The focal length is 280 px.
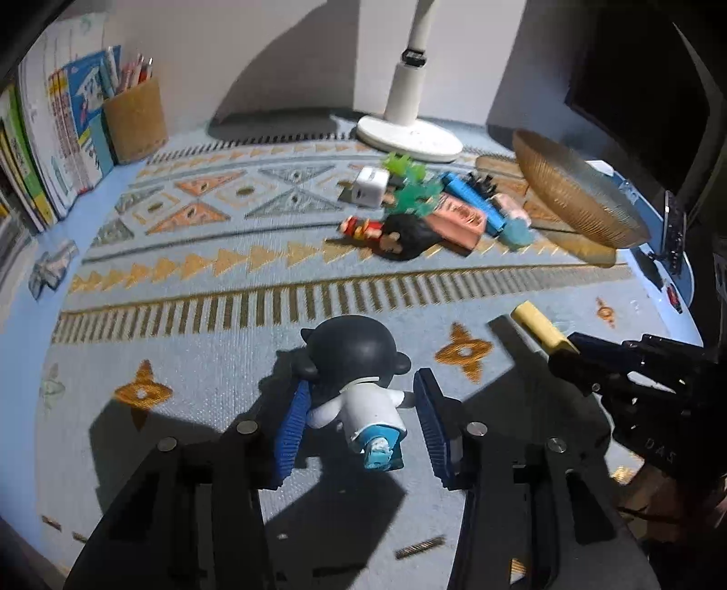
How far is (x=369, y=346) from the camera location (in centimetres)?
10.6

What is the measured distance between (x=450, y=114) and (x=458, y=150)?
0.166 metres

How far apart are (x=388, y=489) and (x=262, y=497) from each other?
0.200ft

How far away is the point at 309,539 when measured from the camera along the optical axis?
0.094 m

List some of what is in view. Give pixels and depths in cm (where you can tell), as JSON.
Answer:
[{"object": "yellow block", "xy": [540, 327], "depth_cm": 15.1}, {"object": "amber ribbed bowl", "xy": [577, 199], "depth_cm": 22.5}, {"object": "pencil cup", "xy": [136, 120]}]

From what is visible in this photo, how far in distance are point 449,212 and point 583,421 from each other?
202mm

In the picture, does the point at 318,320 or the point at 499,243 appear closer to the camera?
the point at 318,320

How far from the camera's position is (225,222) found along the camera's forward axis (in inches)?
8.19

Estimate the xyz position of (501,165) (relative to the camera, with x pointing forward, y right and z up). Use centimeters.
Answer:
(37.5, 23.2, 22.5)

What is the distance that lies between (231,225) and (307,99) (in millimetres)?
307

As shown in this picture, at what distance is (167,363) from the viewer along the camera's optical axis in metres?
0.133

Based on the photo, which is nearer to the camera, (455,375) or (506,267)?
(455,375)

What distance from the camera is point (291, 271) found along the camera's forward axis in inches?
7.30

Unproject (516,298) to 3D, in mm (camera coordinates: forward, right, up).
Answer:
(200, 126, 4)

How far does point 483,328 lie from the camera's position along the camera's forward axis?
0.583 ft

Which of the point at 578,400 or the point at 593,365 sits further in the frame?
the point at 578,400

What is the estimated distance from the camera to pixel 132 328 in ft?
0.460

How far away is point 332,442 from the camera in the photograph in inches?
4.93
